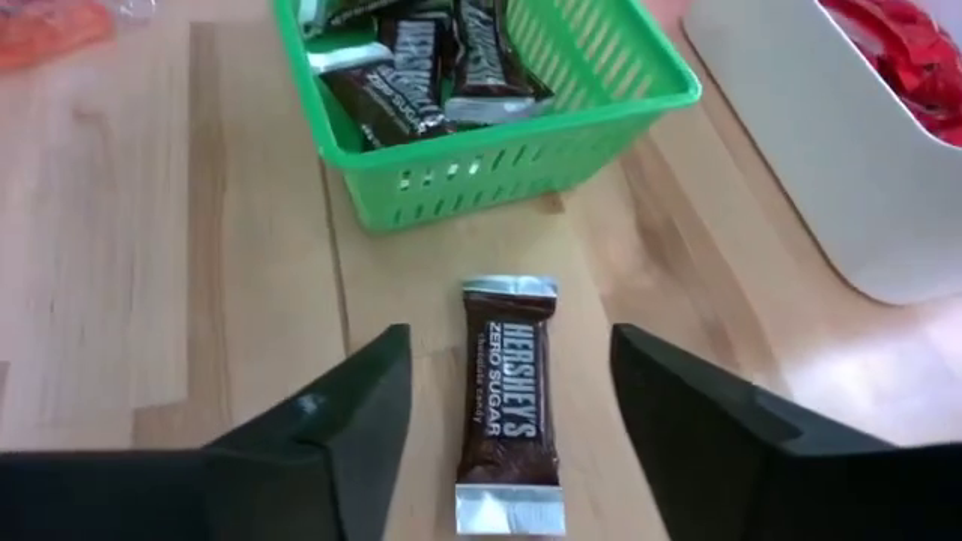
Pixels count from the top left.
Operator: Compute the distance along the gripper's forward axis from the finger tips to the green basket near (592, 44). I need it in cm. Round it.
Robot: 10cm
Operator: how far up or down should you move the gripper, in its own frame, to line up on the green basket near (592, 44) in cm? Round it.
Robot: Up 7cm
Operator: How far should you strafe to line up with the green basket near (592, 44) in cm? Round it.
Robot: Right 3cm
